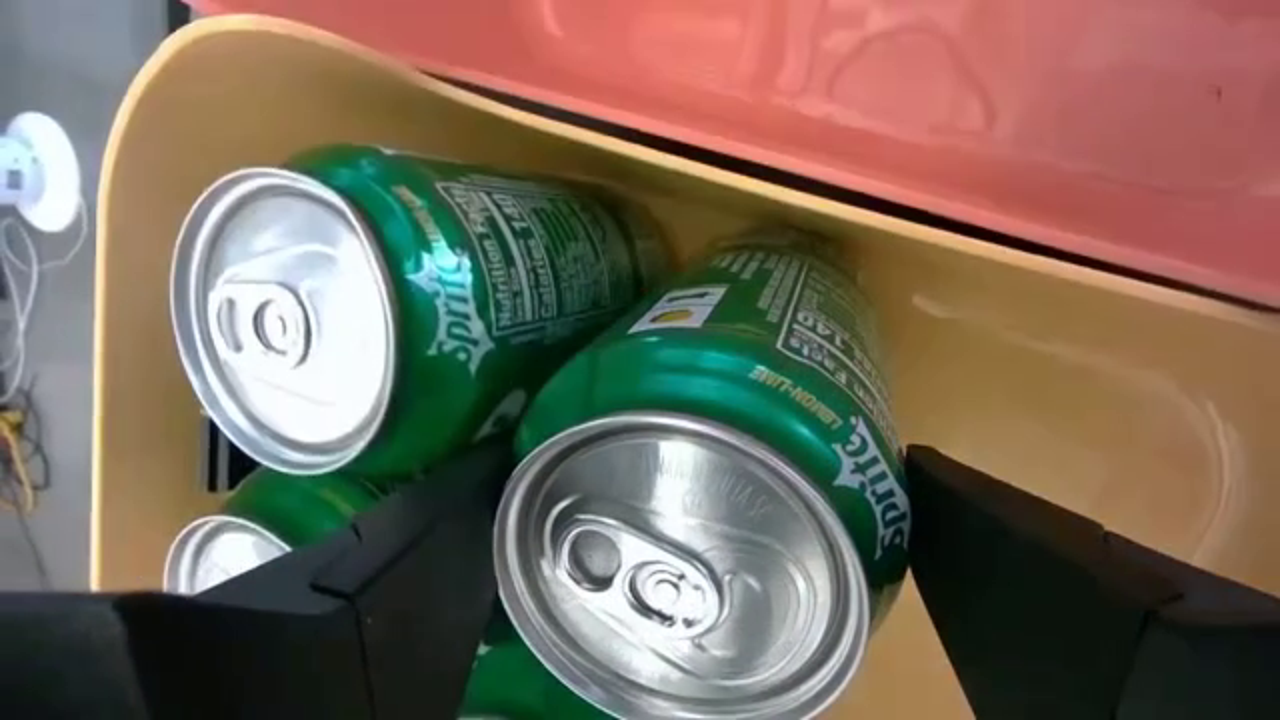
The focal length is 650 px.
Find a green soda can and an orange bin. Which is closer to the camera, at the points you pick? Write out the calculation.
Green soda can: at (397, 279), depth ≈ 10.4 cm
Orange bin: at (1083, 381), depth ≈ 17.1 cm
Depths: 10.4 < 17.1
Closer: green soda can
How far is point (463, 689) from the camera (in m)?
0.085
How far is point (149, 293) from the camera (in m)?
0.139
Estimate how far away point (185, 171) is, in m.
0.129
